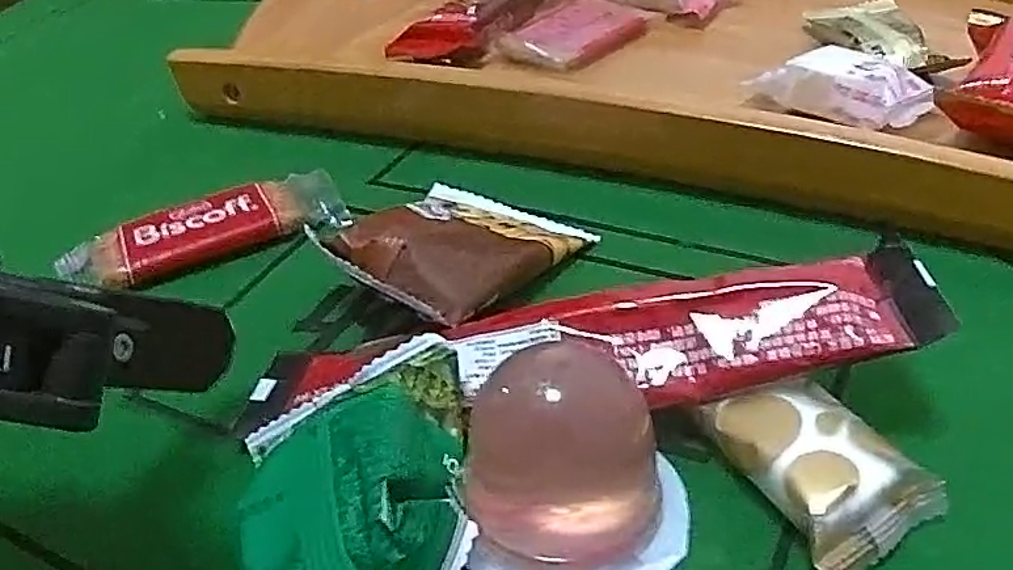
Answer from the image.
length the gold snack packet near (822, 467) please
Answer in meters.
0.04 m
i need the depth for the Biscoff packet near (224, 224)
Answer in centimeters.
26 cm
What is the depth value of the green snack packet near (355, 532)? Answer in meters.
0.16 m
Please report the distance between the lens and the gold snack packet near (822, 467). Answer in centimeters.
18 cm
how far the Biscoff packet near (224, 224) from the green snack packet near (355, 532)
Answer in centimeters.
15 cm
